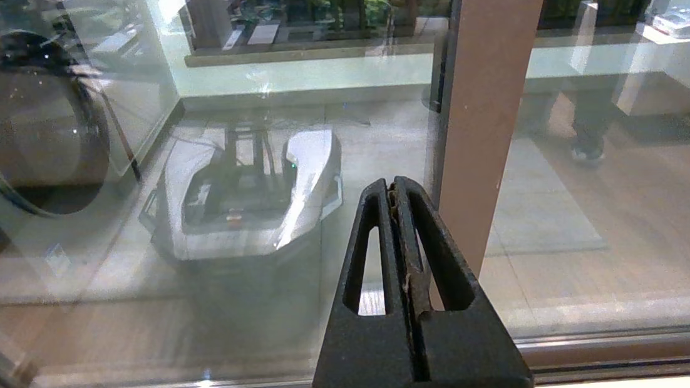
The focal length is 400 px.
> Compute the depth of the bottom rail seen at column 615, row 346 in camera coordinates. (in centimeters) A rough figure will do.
116 centimeters
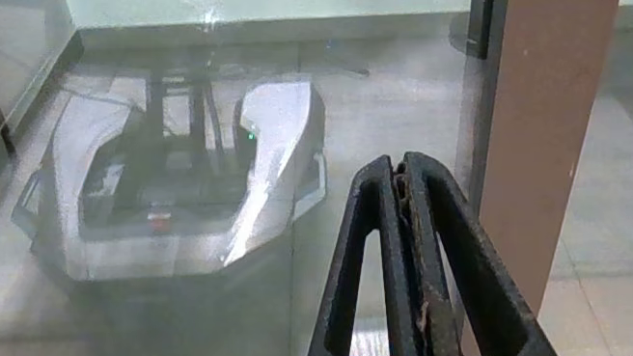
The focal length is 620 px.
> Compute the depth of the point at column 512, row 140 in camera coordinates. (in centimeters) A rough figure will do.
57 centimeters
